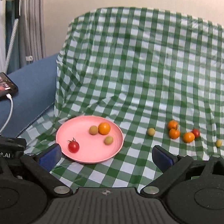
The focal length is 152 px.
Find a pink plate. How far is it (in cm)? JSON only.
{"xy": [68, 135], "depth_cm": 45.5}
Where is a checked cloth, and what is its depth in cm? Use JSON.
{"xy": [149, 76], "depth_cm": 67.1}
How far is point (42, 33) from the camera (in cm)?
100.2
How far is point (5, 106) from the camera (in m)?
0.34
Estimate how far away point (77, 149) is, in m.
0.40
